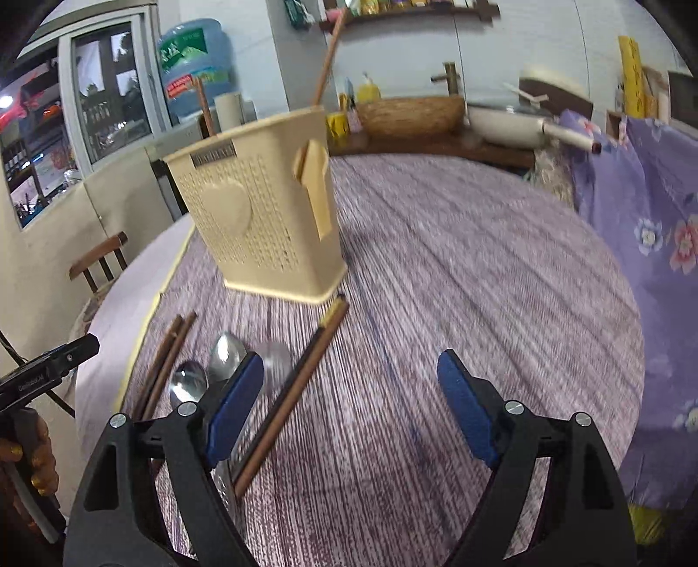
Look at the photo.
<question>In terms of depth, which comes first from the camera: the tabletop @ (458, 271) or the cream holder @ (261, 217)? Answer in a sentence.</question>
<answer>Of the cream holder @ (261, 217) and the tabletop @ (458, 271), the one nearer the lens is the cream holder.</answer>
<question>Any idea how far the cream holder @ (261, 217) is from the tabletop @ (458, 271)? Give it in mm. Answer in a sentence.</question>
<answer>The direct distance between the cream holder @ (261, 217) and the tabletop @ (458, 271) works out to 178 millimetres.</answer>
<question>What depth does the camera see point (489, 237) at? Give it in mm. Answer in a sentence.</question>
<answer>Point (489, 237) sits 270 millimetres from the camera.</answer>
<question>Does point (268, 308) or point (320, 347) sit farther from the camera? Answer in a sentence.</question>
<answer>Comparing point (320, 347) and point (268, 308), the more distant object is point (268, 308).</answer>
<question>What depth does the camera see point (316, 81) at? Give it in mm. Answer in a sentence.</question>
<answer>Point (316, 81) has a depth from the camera of 885 millimetres.</answer>
<question>Guess how far point (269, 329) is from the lens. Give it in mm. Answer in a sentence.</question>
<answer>Point (269, 329) sits 218 millimetres from the camera.</answer>
<question>How far is point (316, 81) away from point (269, 329)? Give it in mm. Answer in a sentence.</question>
<answer>Between point (316, 81) and point (269, 329), the distance is 1102 millimetres.</answer>
<question>Is the separation between point (261, 209) and the camera under 400 millimetres?</question>
<answer>yep</answer>
